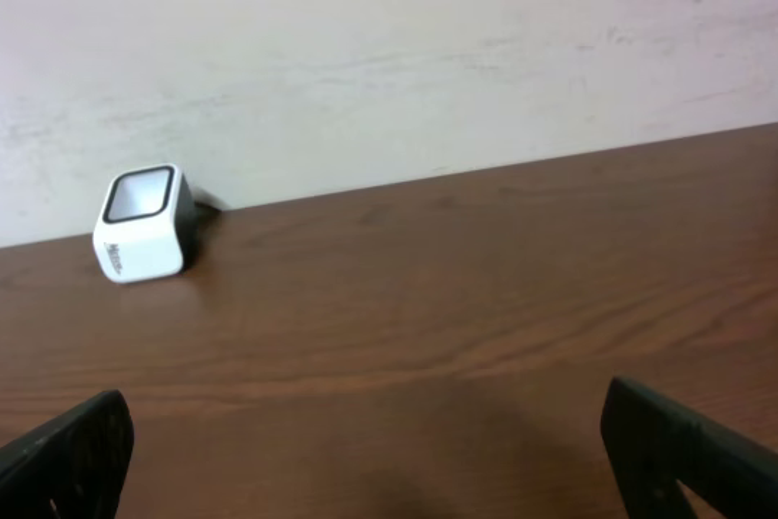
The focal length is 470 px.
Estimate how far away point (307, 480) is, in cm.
26.9
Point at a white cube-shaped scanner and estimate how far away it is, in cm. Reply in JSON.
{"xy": [144, 238], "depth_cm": 46.6}
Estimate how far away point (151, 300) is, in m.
0.464
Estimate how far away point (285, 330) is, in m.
0.389
